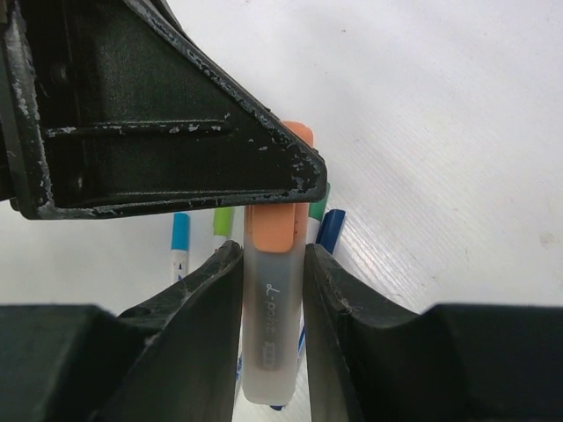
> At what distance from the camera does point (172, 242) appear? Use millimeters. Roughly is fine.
Around 272 millimeters.
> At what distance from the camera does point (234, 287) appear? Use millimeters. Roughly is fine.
Around 92 millimeters.
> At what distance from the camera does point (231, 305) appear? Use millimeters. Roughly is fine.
Around 79 millimeters.
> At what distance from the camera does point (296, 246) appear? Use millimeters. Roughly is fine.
Around 126 millimeters.
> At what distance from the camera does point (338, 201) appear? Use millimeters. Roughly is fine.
Around 257 millimeters.
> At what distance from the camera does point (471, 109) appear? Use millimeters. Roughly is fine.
Around 251 millimeters.
